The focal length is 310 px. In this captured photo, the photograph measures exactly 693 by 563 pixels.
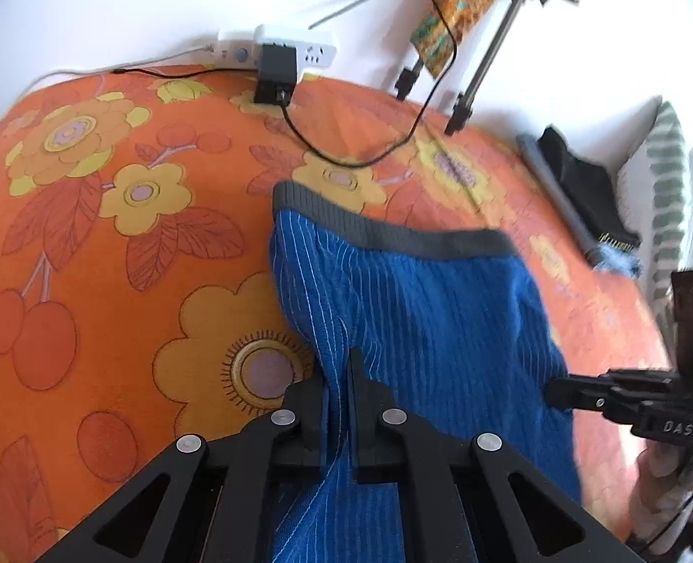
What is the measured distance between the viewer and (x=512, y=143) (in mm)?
491

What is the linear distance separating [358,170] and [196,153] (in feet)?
0.429

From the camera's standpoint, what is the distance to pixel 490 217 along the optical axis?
0.279 meters

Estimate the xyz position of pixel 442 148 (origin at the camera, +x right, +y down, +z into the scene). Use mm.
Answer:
(117, -160, 331)

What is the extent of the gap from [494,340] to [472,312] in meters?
0.021

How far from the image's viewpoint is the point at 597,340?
0.811 feet

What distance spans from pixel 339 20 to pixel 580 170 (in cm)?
47.9

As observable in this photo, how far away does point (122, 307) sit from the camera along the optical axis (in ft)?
0.400

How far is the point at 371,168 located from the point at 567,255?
0.278 m

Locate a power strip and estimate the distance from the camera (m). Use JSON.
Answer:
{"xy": [289, 43], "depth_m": 0.246}

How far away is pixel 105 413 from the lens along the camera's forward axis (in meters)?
0.094

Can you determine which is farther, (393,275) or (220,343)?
(393,275)

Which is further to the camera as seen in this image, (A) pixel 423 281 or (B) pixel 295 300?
(A) pixel 423 281

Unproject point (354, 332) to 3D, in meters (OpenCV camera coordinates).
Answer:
(0.004, 0.024, 0.142)

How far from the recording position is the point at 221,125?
0.223m

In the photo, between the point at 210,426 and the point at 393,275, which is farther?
the point at 393,275

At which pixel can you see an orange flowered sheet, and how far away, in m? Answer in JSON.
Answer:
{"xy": [96, 257], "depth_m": 0.129}

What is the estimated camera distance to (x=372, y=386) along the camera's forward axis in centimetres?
9.2

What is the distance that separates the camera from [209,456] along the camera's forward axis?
64 mm
